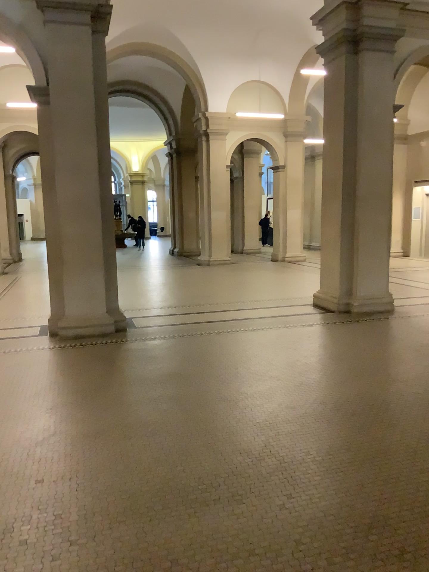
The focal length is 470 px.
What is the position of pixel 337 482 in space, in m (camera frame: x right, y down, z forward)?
(0.71, 1.16, 2.71)

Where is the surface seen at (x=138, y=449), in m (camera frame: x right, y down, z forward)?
(-0.50, 1.13, 3.15)

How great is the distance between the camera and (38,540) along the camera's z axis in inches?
89.5

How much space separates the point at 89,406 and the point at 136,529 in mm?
1666

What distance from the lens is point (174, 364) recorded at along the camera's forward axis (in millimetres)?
4906

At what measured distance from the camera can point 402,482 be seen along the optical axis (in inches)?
106

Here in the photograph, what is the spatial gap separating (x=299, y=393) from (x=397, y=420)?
2.78 feet

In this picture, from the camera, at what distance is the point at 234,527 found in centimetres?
234

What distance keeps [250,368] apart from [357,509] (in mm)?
2318

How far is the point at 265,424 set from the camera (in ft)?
11.4

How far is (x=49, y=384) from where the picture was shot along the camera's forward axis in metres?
4.40

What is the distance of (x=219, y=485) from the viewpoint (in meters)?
2.71

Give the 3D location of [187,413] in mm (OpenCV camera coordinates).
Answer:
(-203, 1046, 3711)

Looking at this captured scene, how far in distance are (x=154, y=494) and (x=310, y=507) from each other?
85 centimetres

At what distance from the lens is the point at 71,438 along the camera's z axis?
3.33m

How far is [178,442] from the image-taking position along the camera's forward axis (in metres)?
3.24
